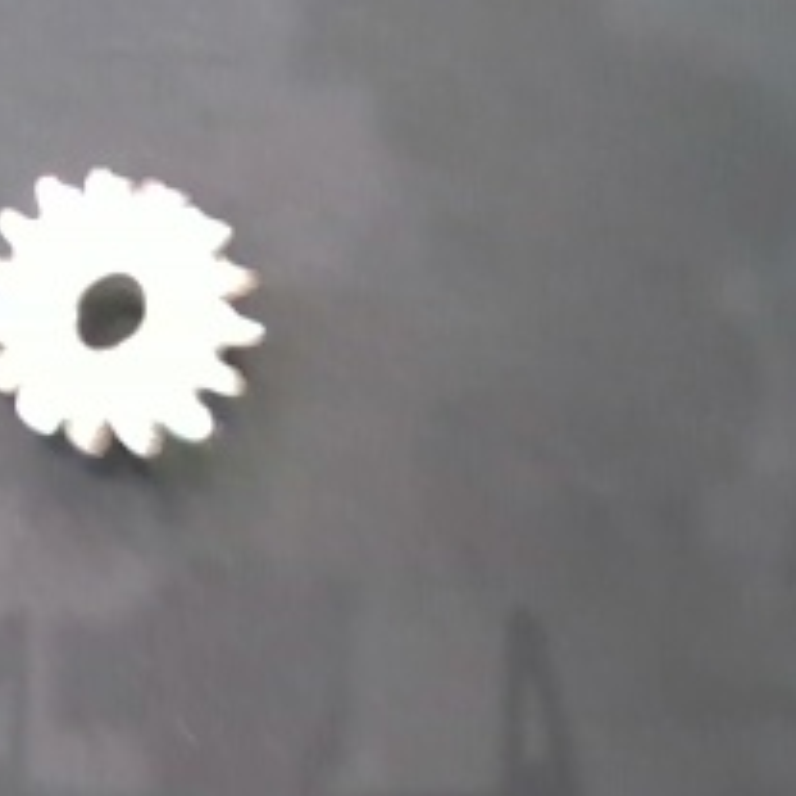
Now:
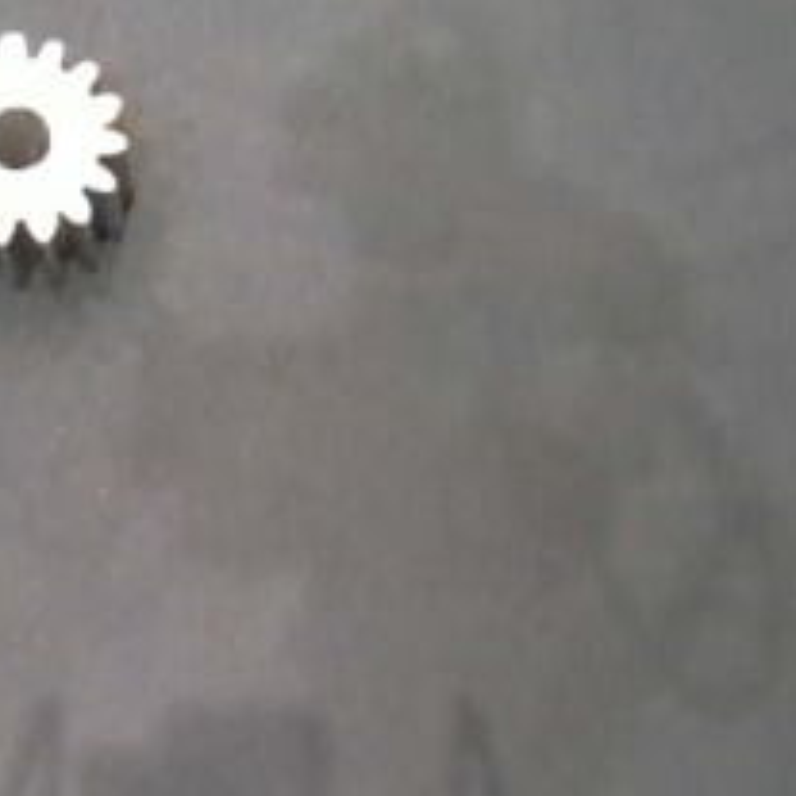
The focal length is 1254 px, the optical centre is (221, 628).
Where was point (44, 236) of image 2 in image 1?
[137, 441]
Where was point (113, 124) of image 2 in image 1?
[233, 297]
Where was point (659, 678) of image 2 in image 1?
out of view
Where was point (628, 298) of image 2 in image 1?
out of view
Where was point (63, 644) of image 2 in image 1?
out of view
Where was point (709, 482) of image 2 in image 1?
out of view
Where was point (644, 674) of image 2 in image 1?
out of view
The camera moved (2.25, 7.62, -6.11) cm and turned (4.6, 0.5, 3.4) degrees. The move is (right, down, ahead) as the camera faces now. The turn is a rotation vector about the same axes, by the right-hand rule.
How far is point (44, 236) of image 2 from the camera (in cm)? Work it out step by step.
Same point in image 1: (137, 441)
Lens distortion: small
Without the rotation = (137, 441) rotated by (-4.6, -0.5, -3.4) degrees = (119, 548)
Parallax in y = 548 - 236 = 312 px
Pixels from centre = 548 - 628 = -80 px
Depth = (focal length * move down - pixels from centre * move ahead) / parallax = (1254 * 7.62 - (-80) * (-6.11)) / 312 = (9555.48 - 488.8) / 312 = 9066.68 / 312 = 29.1 cm
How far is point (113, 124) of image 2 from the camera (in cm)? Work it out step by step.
Same point in image 1: (233, 297)
Lens distortion: small
Without the rotation = (233, 297) rotated by (-4.6, -0.5, -3.4) degrees = (206, 403)
Parallax in y = 403 - 124 = 279 px
Pixels from centre = 403 - 628 = -225 px
Depth = (focal length * move down - pixels from centre * move ahead) / parallax = (1254 * 7.62 - (-225) * (-6.11)) / 279 = (9555.48 - 1374.75) / 279 = 8180.73 / 279 = 29.3 cm
